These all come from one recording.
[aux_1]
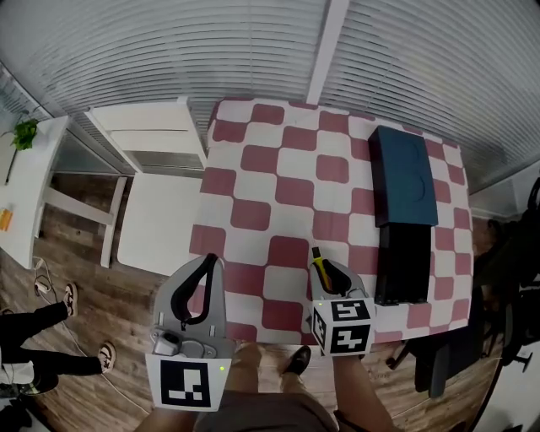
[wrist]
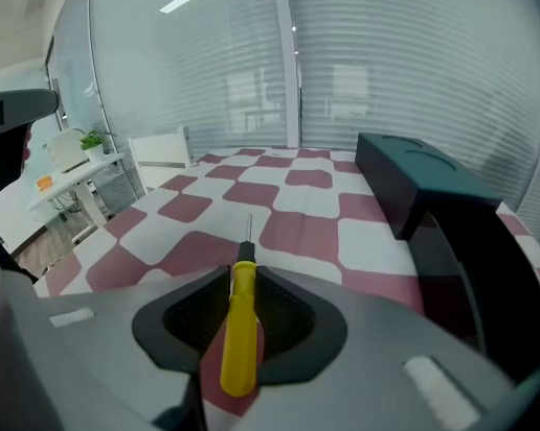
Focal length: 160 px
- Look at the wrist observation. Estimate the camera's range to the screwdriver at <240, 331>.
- roughly 8 cm
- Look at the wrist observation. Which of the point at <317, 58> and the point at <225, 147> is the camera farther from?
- the point at <225, 147>
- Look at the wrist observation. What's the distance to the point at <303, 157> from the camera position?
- roughly 36 cm
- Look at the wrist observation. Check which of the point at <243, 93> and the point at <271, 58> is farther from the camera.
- the point at <243, 93>
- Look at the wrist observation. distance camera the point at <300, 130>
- roughly 41 cm
